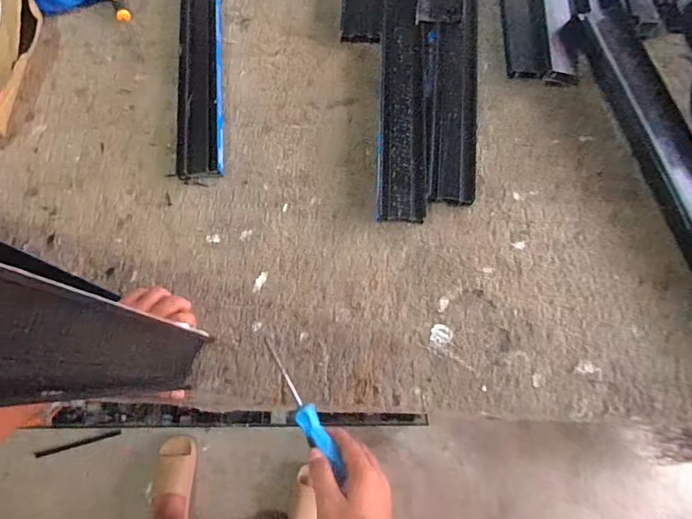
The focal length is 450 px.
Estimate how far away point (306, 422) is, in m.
0.52
